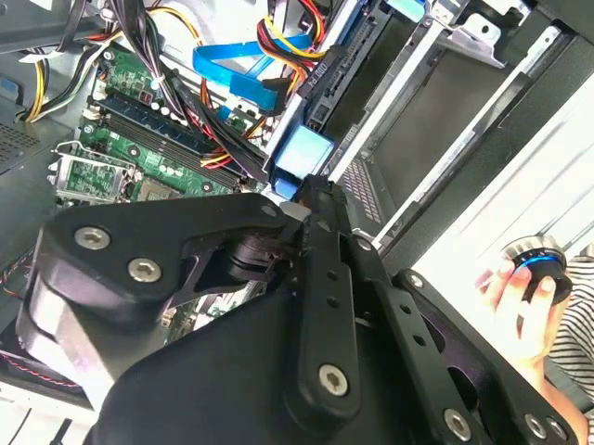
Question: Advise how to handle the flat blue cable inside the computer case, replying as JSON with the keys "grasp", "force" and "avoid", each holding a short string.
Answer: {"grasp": "hold it by its connector when unplugging", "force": "gentle", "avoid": "yanking or sharply creasing the cable"}

Question: Tell me the distance from the camera to the round knob @ x=534, y=265. I need it in millimetres. A rough figure will do.
Answer: 388mm.

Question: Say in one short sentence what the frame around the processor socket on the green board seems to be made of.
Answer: It seems to be made of shiny metal.

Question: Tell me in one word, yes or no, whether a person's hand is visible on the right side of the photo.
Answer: Yes

